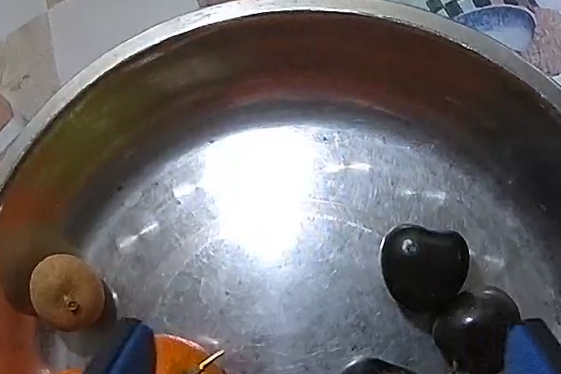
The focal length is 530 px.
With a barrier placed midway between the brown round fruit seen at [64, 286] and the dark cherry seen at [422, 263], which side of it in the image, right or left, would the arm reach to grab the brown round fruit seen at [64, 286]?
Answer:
left
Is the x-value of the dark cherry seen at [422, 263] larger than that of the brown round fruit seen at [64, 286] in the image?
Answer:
yes
